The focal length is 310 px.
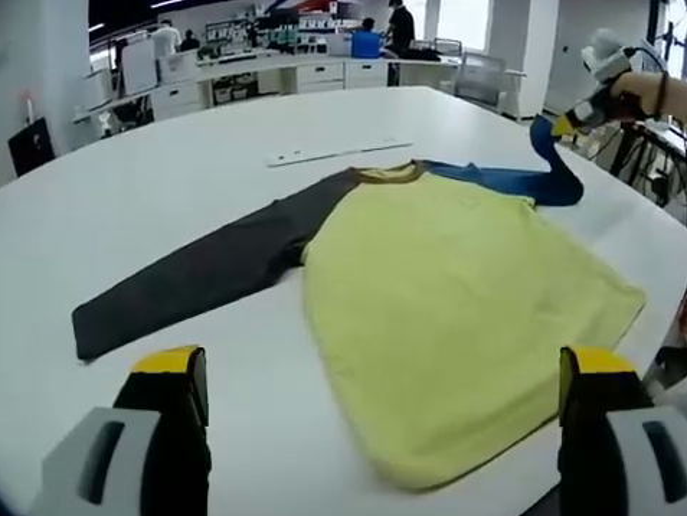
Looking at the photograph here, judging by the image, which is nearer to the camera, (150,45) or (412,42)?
(150,45)

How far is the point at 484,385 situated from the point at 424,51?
303.2 cm

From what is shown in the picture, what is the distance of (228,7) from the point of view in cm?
469.7

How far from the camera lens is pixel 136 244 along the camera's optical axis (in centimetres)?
35.5

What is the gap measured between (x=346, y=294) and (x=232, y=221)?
0.20 metres

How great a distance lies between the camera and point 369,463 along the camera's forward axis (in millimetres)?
173

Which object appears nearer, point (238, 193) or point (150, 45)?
point (238, 193)

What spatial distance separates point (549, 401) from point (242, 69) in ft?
8.54

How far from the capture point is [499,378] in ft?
0.69

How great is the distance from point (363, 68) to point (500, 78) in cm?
129.7

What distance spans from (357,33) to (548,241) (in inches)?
103.47

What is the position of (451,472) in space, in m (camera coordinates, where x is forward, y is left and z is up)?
(0.162, -0.067, -0.150)

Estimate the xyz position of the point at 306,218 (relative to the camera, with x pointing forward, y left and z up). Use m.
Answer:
(0.385, 0.048, 0.050)

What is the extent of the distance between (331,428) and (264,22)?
6.71 meters

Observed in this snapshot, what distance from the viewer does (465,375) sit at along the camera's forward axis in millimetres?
218

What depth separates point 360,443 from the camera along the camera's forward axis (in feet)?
0.61

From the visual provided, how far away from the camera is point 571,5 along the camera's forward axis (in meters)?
2.47

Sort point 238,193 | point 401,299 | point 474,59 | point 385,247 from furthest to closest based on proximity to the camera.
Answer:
point 474,59
point 238,193
point 385,247
point 401,299

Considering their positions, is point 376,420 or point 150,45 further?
point 150,45

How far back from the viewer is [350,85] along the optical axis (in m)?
2.21

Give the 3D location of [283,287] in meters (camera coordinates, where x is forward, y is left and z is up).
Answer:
(0.301, 0.061, -0.030)

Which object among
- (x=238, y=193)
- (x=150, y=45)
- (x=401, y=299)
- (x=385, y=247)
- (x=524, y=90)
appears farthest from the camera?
(x=524, y=90)

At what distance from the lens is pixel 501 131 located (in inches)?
26.79
